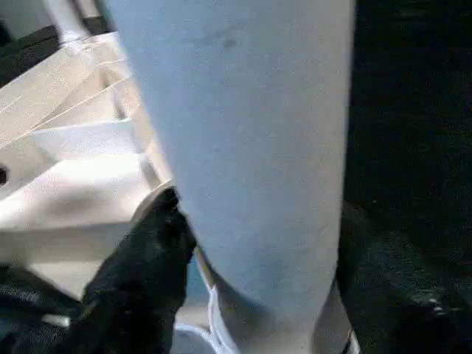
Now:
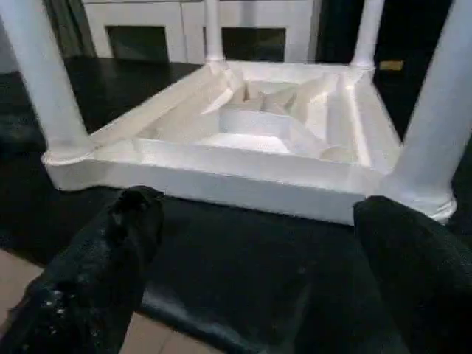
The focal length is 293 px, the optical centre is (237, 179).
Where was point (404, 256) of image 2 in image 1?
on the gripper
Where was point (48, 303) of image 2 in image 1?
on the gripper
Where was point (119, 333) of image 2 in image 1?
on the gripper
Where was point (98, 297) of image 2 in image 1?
on the gripper
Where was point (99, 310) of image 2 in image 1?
on the gripper
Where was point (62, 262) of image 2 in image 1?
on the gripper
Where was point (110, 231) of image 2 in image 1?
on the gripper
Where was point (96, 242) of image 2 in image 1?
on the gripper
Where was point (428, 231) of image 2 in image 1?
on the gripper
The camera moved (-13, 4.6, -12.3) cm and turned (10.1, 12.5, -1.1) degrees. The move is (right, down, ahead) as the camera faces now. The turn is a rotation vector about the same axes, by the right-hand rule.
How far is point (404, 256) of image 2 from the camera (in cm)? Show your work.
Match in image 1: it moves with the camera, so can't triangulate
Depth by eye: about 7.0 cm
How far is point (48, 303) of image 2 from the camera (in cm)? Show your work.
Match in image 1: it moves with the camera, so can't triangulate
Depth by eye: about 5.2 cm
